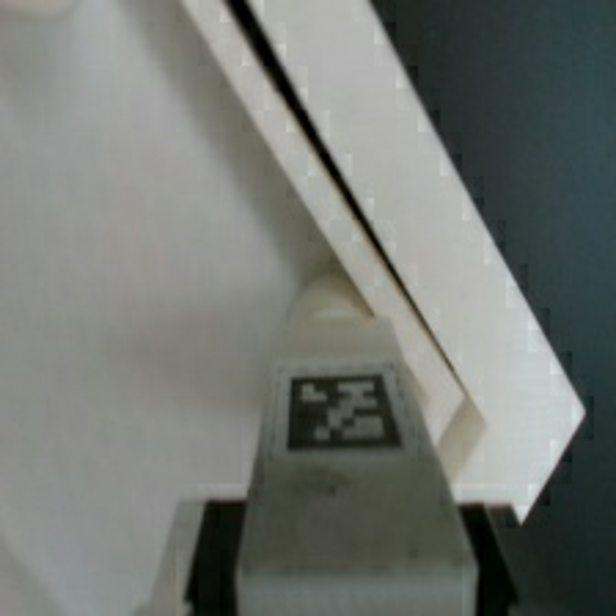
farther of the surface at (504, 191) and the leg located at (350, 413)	surface at (504, 191)
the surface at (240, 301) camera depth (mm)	141
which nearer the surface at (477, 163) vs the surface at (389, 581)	surface at (389, 581)
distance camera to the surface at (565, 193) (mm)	137
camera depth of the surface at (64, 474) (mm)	149
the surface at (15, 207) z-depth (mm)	137
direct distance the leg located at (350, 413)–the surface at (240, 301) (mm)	71
